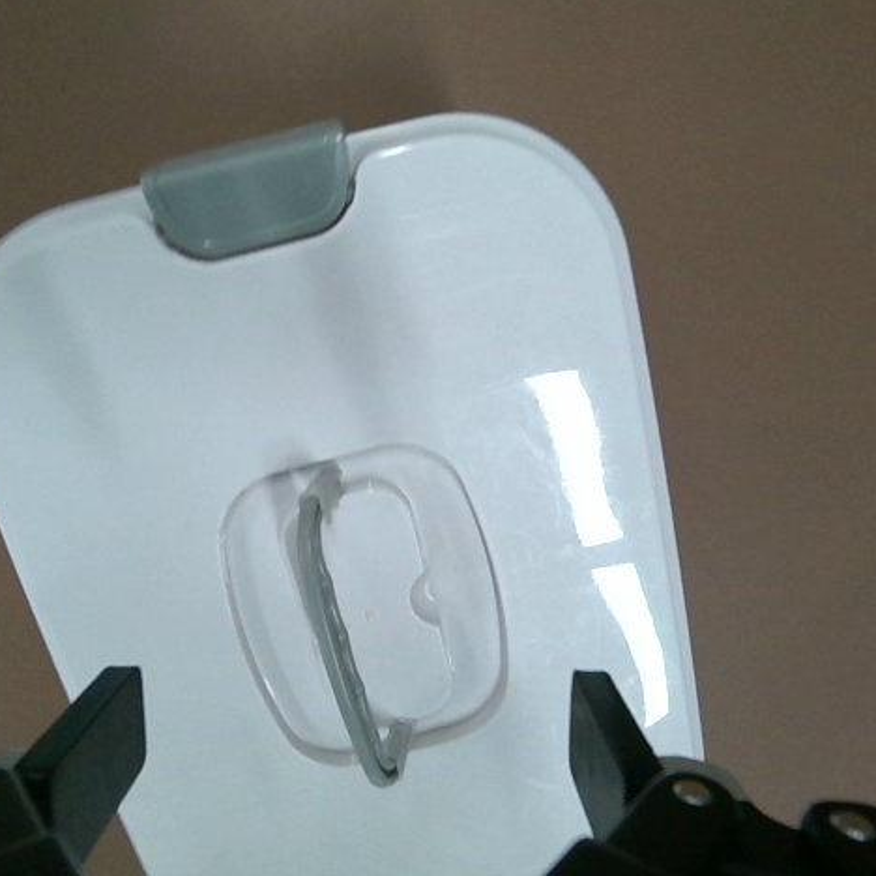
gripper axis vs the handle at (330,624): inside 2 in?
Yep.
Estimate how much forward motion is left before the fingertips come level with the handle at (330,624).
The handle at (330,624) is 0.098 m ahead.
